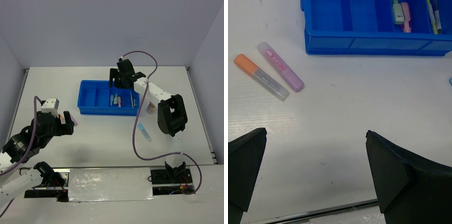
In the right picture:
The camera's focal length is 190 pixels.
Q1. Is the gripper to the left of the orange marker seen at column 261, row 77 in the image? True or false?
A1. False

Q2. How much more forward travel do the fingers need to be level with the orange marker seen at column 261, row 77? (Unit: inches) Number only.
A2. 7.5

